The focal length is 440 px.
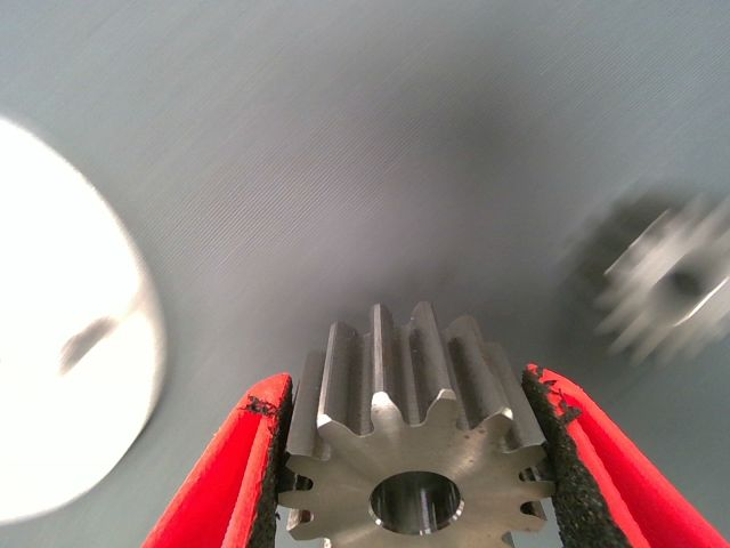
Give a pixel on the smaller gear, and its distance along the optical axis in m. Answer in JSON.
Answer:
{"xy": [418, 440], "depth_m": 0.071}

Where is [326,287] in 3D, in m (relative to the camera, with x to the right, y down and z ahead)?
(-0.015, 0.006, 0.141)

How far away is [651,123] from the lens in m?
0.126

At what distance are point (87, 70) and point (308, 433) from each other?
114mm

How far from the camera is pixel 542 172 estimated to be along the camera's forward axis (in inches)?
5.12

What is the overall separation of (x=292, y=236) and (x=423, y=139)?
1.92 inches

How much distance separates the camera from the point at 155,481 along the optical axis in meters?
0.164

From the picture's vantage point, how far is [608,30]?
0.386 ft

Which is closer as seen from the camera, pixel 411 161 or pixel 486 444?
pixel 486 444

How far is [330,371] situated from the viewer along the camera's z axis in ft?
0.261

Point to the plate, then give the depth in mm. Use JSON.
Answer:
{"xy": [63, 377], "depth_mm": 143}

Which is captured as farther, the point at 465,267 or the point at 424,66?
the point at 465,267

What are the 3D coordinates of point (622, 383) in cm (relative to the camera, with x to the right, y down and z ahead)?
(9.1, 4.2, 15.8)

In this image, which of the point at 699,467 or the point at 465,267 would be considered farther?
the point at 699,467

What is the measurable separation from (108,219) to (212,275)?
3.3 centimetres

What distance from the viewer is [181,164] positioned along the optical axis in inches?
4.98

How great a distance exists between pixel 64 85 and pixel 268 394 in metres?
0.105

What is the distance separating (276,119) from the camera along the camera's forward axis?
124 mm

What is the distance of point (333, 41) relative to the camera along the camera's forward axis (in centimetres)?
11.8
